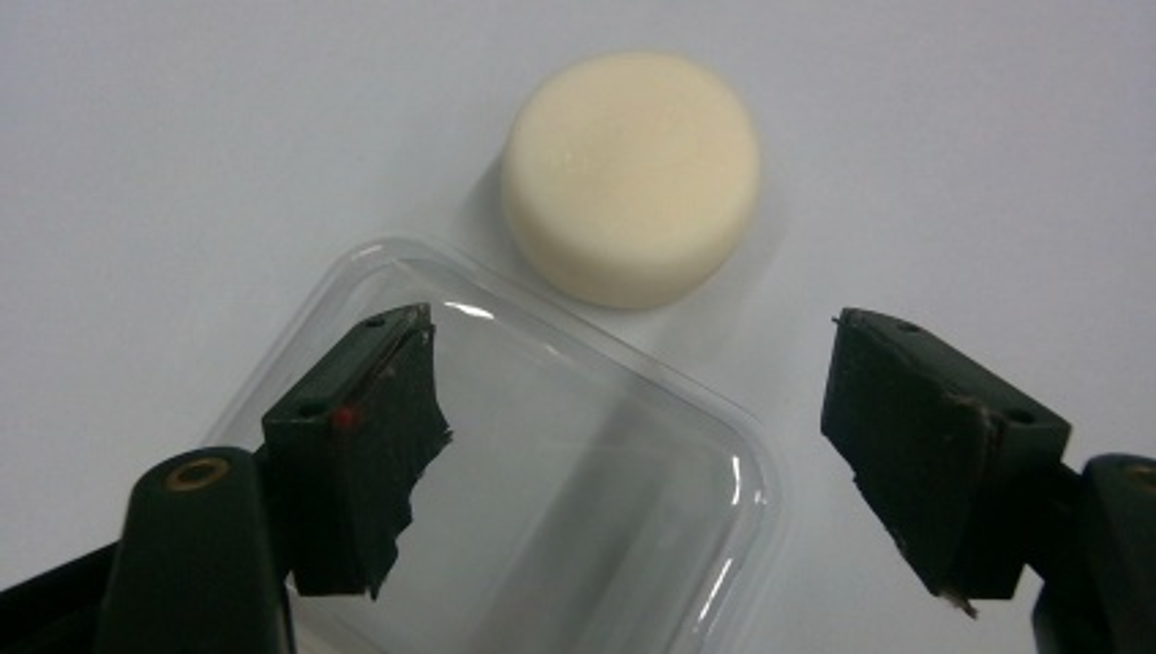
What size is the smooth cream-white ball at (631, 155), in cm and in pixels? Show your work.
Real size ~ 6.7 cm
Opposite edges: (631, 53), (631, 306)
Size in the image = 306 - 53 = 253 px
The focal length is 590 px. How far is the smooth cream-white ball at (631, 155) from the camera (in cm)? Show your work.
Distance = focal length * real size / size in the image = 590 * 6.7 / 253 = 15.6 cm
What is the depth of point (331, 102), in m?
0.20
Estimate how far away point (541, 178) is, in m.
0.14
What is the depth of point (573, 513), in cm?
15.7
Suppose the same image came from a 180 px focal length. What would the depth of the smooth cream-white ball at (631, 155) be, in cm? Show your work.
Distance = focal length * real size / size in the image = 180 * 6.7 / 253 = 4.8 cm
